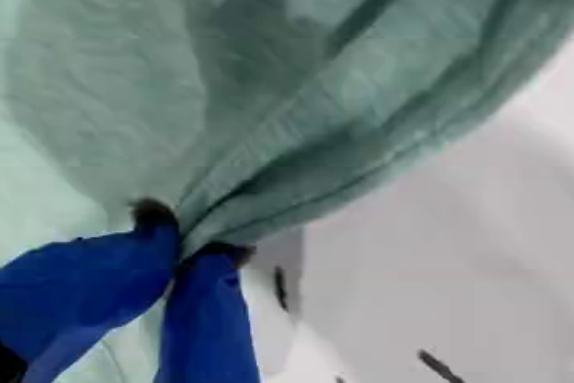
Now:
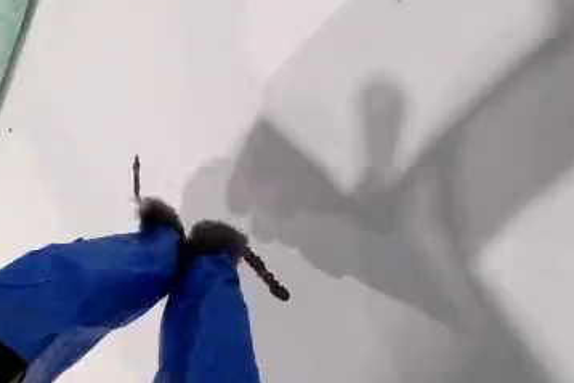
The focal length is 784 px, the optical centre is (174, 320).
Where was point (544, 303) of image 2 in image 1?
out of view
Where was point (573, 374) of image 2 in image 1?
out of view
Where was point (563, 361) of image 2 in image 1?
out of view
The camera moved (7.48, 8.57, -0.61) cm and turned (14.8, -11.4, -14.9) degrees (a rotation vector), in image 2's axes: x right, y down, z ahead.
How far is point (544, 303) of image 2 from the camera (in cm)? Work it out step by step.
In image 1: out of view, so can't triangulate
Estimated depth ≈ 15.0 cm
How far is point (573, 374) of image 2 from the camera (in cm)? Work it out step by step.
In image 1: out of view, so can't triangulate
Estimated depth ≈ 15.0 cm
